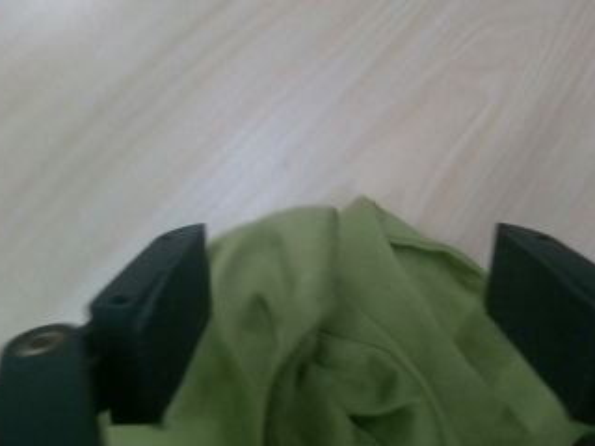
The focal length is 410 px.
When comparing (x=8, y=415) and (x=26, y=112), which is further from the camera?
(x=26, y=112)

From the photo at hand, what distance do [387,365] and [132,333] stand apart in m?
0.129

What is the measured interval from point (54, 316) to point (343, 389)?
0.124 m

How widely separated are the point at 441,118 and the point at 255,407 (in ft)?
0.537

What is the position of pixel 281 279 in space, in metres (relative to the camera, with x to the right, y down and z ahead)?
(-0.007, 0.025, 0.176)

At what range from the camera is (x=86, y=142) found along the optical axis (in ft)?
0.618

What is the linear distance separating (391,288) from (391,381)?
0.127 ft

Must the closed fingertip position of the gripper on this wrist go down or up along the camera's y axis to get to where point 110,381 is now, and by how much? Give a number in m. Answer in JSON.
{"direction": "down", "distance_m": 0.019}

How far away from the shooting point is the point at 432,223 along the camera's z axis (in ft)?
0.626

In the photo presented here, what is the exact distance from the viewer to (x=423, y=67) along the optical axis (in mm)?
212

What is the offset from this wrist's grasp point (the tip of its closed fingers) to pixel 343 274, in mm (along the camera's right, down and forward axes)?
(8, 15, 68)

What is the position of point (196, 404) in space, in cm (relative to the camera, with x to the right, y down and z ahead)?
(-4.0, 7.2, 16.1)

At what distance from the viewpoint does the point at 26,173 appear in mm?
183

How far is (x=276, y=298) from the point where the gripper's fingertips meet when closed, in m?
0.068

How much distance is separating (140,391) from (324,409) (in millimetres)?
114

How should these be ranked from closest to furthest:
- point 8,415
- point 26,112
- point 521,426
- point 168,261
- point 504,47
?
point 8,415, point 168,261, point 521,426, point 26,112, point 504,47

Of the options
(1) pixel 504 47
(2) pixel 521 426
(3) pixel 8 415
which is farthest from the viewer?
(1) pixel 504 47

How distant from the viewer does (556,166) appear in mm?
204

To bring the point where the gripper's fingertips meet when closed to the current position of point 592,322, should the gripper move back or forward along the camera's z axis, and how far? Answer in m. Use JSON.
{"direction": "back", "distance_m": 0.047}

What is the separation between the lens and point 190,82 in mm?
199

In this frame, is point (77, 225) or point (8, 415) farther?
point (77, 225)

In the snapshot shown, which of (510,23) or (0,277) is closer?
(0,277)

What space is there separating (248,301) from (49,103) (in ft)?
0.433

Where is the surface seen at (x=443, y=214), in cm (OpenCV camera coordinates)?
(7.1, -0.4, 19.3)

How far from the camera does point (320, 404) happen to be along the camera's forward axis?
16.4 centimetres

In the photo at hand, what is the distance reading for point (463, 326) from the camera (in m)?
0.177

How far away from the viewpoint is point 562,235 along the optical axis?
0.642 ft
